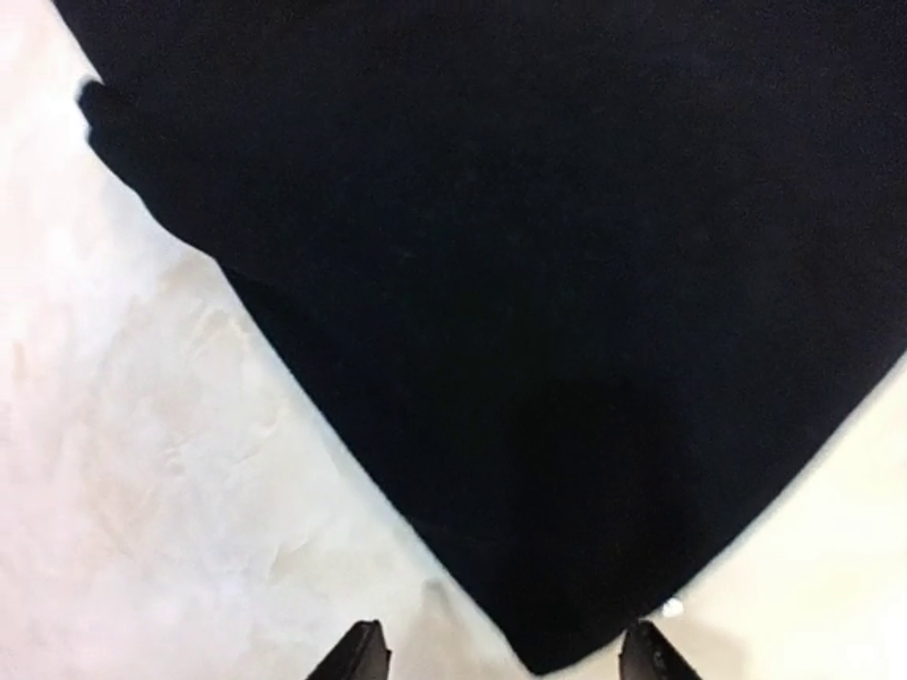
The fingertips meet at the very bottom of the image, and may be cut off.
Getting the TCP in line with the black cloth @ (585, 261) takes 0.8 in right and 2.3 in up.
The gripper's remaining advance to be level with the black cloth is 2.4 in.
